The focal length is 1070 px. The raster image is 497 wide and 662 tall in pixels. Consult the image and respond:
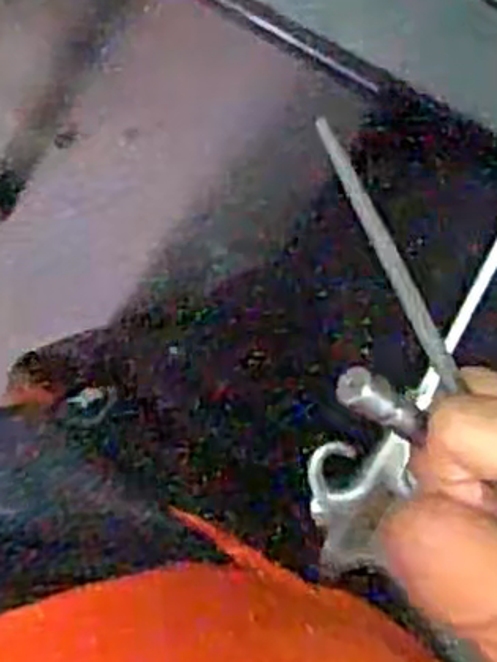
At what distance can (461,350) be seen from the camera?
447mm

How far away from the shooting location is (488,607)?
0.29m

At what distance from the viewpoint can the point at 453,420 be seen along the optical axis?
29.4cm

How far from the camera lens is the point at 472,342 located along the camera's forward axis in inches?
17.53

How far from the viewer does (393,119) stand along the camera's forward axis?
417 mm

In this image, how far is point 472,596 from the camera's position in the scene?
0.951 feet
